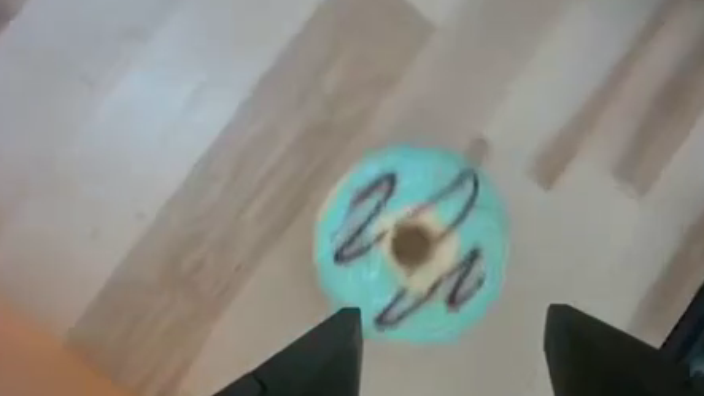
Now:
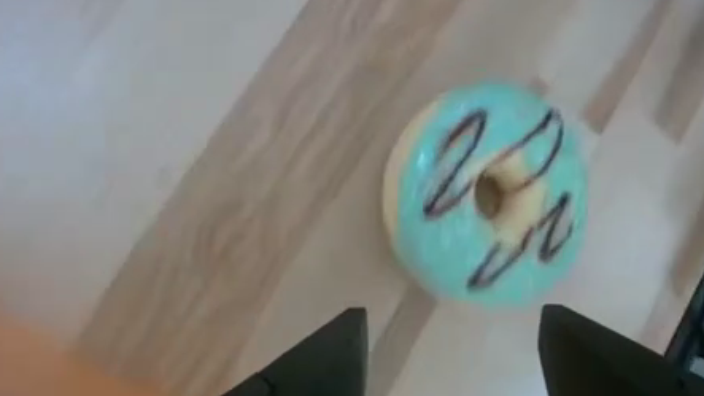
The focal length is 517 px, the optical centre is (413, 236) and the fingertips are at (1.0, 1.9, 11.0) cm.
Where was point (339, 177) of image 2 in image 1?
[283, 221]
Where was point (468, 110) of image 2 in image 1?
[379, 172]
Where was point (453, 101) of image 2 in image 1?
[371, 162]
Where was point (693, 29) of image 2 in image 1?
[667, 85]
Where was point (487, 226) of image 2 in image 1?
[399, 272]
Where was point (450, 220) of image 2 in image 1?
[357, 266]
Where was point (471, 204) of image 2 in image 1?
[385, 251]
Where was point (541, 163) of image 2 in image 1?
[451, 219]
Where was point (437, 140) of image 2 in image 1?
[351, 197]
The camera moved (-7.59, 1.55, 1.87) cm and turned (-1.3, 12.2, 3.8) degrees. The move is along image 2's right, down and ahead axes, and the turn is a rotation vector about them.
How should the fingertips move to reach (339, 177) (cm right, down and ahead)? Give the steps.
Same point in image 1: (283, 221)
Lens distortion: small
Without the rotation = (283, 221) rotated by (1.3, -12.2, -3.8) degrees = (156, 221)
Disparity in x = 156 - 339 = -183 px
Pixels from centre = 156 - 413 = -257 px
Depth = (focal length · move right - pixels from centre · move ahead) / disparity = (517 · (-7.59) - (-257) · 1.87) / (-183) = (-3924.03 - (-480.59)) / (-183) = -3443.44 / (-183) = 18.8 cm
Right of the camera = (x - centre x) · depth / focal length = (339 - 413) · 18.8 / 517 = -2.7 cm
Down from the camera = (y - centre y) · depth / focal length = (177 - 236) · 18.8 / 517 = -2.1 cm
Offset = (right, down, depth) - fingertips = (-2.7, -2.1, 18.8) - (1.0, 1.9, 11.0) = (-3.7, -4.0, 7.8) cm
Is that point where the fingertips would close? no
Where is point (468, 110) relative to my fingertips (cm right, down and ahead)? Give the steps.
Same point in image 1: (379, 172)
Lens distortion: small
Without the rotation = (379, 172) rotated by (1.3, -12.2, -3.8) degrees = (260, 164)
Disparity in x = 260 - 468 = -208 px
Pixels from centre = 260 - 413 = -153 px
Depth = (focal length · move right - pixels from centre · move ahead) / disparity = (517 · (-7.59) - (-153) · 1.87) / (-208) = (-3924.03 - (-286.11)) / (-208) = -3637.92 / (-208) = 17.5 cm
Right of the camera = (x - centre x) · depth / focal length = (468 - 413) · 17.5 / 517 = 1.9 cm
Down from the camera = (y - centre y) · depth / focal length = (110 - 236) · 17.5 / 517 = -4.3 cm
Offset = (right, down, depth) - fingertips = (1.9, -4.3, 17.5) - (1.0, 1.9, 11.0) = (0.9, -6.2, 6.5) cm
Is that point where the fingertips would close? no
